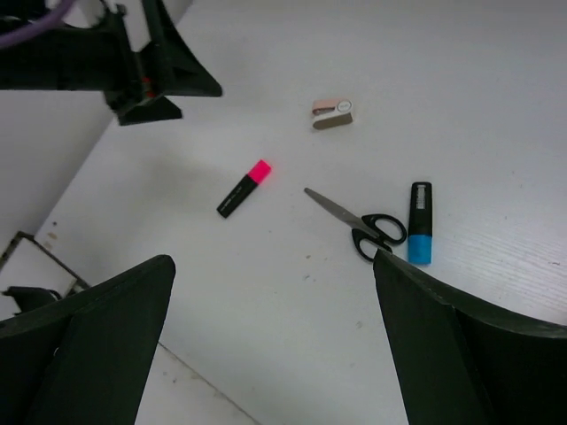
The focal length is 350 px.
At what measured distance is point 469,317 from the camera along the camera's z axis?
0.255ft

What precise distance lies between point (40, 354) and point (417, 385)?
0.096 meters

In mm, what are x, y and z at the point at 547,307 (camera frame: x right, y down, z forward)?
(272, 96, 359)

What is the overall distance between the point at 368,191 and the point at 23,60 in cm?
39.0

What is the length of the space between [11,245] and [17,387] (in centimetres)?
79.4

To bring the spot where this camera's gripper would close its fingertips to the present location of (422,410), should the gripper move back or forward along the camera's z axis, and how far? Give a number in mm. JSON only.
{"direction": "back", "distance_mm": 51}

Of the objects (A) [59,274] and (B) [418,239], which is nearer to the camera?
(B) [418,239]

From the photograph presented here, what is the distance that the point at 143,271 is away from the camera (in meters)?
0.120

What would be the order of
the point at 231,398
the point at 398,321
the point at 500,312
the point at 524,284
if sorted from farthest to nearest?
1. the point at 231,398
2. the point at 524,284
3. the point at 398,321
4. the point at 500,312

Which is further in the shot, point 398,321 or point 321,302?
point 321,302

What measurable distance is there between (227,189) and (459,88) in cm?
36.7

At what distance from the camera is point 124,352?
10.4cm

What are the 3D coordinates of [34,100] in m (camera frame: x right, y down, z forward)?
(-0.458, -0.209, 0.631)

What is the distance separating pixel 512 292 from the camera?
37.4 centimetres

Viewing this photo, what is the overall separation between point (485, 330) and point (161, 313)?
0.111 metres

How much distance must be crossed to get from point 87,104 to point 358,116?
0.552 meters

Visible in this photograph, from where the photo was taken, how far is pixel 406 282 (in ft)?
0.361

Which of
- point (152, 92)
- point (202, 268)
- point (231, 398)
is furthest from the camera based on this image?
point (202, 268)

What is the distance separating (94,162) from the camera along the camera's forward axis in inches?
27.35

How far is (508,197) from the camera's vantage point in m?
0.409

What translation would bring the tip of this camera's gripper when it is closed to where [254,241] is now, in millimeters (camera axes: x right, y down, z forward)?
(-39, 19, 357)

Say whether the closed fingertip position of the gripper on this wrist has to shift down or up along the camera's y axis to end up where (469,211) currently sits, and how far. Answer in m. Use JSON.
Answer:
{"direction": "up", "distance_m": 0.024}

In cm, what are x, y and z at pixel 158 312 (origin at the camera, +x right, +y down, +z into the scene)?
(-4.8, 3.7, 13.1)

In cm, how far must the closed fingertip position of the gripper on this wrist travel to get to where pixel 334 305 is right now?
30.8

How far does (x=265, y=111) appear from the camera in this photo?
1.926ft

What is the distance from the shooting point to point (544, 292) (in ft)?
1.196

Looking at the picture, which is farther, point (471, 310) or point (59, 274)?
point (59, 274)
